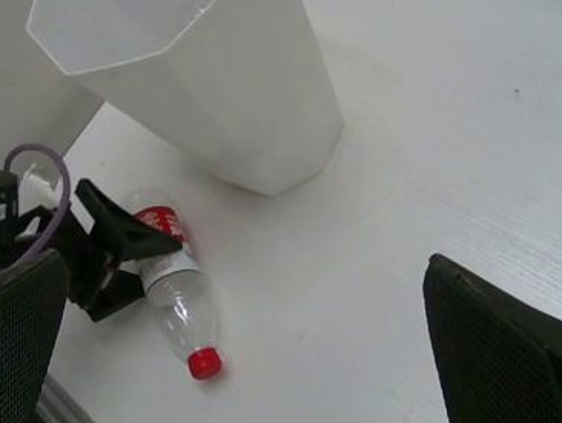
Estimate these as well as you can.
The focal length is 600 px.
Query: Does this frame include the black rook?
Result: no
Query: The bin seen at (237, 113) - right of the hand or not?
Result: no
